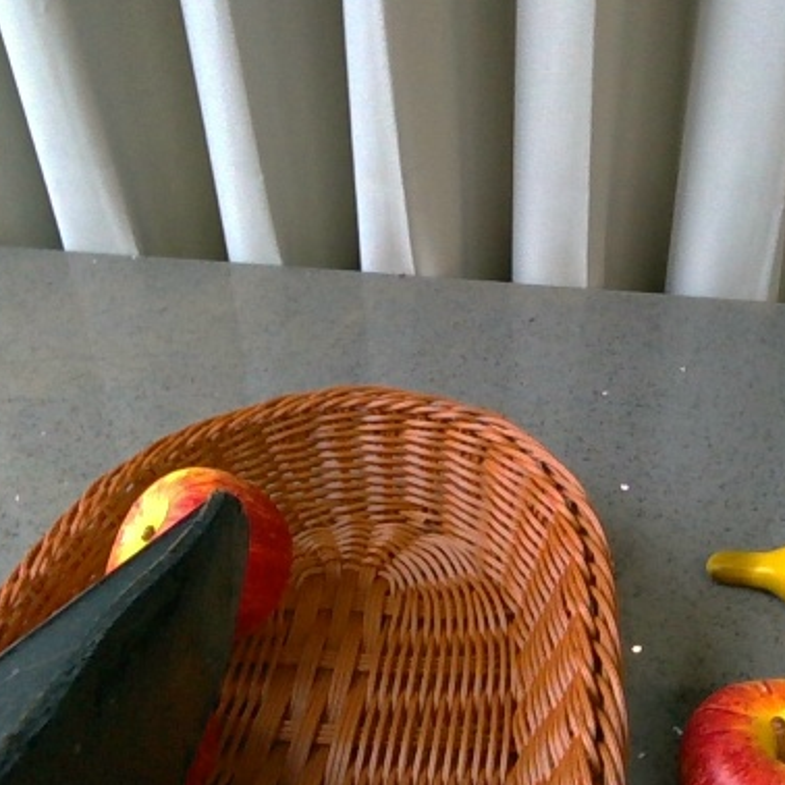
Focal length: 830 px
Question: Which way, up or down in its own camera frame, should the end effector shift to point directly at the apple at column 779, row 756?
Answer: Shift down.

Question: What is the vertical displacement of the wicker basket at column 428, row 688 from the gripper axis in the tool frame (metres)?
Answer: You need 0.224 meters down.

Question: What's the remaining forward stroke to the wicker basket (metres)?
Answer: About 0.148 meters.

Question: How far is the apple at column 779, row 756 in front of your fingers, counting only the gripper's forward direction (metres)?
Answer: Approx. 0.097 meters.

